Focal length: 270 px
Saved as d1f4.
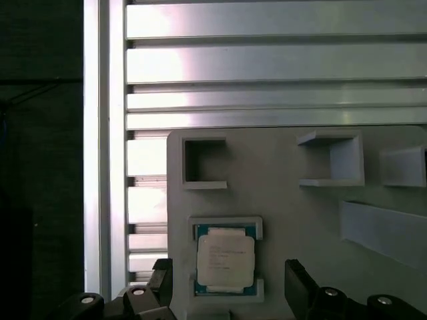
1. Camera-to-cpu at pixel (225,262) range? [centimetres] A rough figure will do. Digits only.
20
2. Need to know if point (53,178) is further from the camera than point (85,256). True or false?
True
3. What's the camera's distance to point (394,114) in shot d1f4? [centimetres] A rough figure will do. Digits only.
23
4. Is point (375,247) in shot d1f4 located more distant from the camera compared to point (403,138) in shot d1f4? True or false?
False
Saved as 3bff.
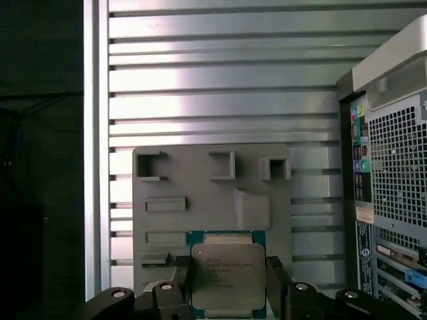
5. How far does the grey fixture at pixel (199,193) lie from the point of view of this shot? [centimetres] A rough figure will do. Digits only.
37
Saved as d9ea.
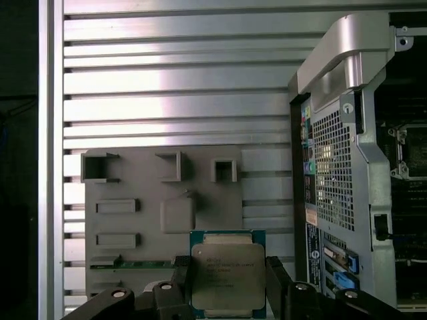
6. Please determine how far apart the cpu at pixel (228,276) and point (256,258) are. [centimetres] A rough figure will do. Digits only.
2
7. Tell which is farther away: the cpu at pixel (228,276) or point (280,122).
point (280,122)
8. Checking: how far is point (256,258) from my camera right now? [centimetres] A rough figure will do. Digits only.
15
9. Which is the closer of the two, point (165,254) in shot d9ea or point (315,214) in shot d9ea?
point (315,214) in shot d9ea
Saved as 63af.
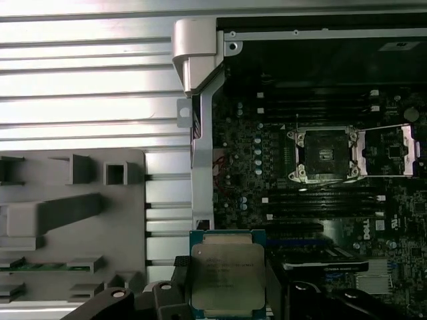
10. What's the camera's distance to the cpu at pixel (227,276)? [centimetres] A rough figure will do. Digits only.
15
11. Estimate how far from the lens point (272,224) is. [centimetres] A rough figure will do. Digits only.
35
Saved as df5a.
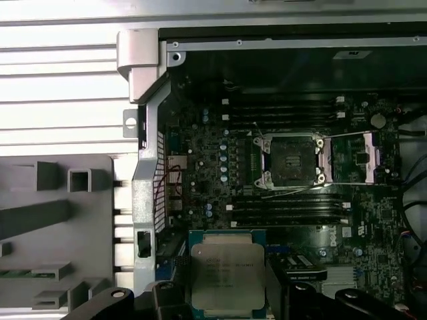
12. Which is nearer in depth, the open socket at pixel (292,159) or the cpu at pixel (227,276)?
cpu
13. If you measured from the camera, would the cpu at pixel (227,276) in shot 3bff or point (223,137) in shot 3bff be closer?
cpu at pixel (227,276) in shot 3bff
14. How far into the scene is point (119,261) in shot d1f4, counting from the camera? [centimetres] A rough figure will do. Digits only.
22
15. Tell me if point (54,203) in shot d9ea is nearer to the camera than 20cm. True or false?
False
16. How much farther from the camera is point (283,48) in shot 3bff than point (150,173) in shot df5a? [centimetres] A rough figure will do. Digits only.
17
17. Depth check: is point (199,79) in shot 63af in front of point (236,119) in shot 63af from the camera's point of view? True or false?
True
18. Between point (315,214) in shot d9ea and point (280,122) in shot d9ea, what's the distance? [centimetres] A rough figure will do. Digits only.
14
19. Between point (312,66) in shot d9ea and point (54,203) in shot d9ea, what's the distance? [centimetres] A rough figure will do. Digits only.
38
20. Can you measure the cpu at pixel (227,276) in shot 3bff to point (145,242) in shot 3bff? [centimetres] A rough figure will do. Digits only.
23
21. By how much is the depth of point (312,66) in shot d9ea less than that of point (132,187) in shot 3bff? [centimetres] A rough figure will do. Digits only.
10
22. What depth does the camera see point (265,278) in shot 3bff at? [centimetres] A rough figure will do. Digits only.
15
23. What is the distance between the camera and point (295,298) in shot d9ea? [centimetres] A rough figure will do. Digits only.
10
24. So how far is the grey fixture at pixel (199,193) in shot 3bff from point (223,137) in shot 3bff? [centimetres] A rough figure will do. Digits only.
9
